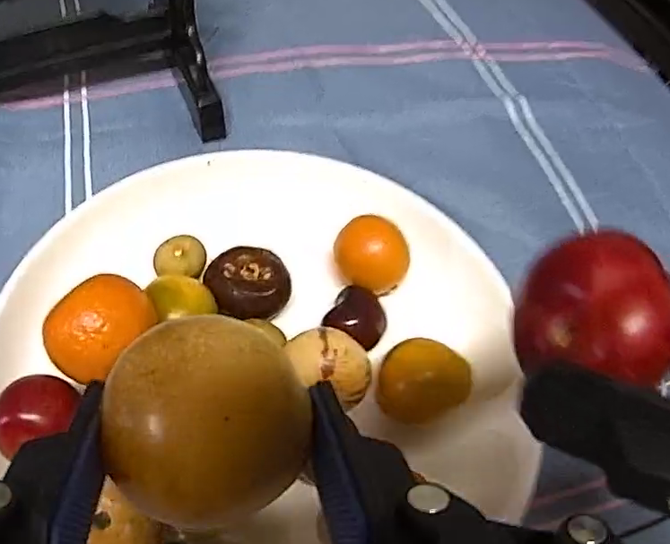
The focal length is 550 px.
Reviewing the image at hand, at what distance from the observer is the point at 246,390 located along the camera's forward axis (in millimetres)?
102

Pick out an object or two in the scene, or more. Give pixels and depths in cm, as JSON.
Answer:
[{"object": "blue checked tablecloth", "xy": [387, 79], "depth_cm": 38.1}, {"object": "brown round pear", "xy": [205, 419], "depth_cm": 9.6}, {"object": "apple", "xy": [600, 309], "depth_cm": 9.6}, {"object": "white plate", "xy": [459, 258], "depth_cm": 28.0}]

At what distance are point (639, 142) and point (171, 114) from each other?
1.191ft

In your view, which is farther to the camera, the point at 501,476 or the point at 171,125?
the point at 171,125

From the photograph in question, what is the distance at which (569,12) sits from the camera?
1.614ft

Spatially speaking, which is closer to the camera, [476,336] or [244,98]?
[476,336]

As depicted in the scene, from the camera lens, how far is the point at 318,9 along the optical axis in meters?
0.418

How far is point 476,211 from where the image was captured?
330mm

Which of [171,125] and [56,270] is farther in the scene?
[171,125]

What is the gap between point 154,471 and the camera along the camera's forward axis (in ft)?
0.307

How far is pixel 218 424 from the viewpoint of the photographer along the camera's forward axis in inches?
3.81

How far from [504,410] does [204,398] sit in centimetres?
18.7

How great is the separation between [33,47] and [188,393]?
31.4 centimetres

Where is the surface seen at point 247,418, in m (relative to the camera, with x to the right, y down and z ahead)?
(-0.016, 0.027, 0.100)

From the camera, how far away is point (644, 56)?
0.974m

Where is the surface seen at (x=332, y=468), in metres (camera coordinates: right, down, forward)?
(0.001, 0.037, 0.099)

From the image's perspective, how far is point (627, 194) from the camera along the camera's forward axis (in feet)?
1.172

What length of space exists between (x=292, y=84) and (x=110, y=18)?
0.134 metres
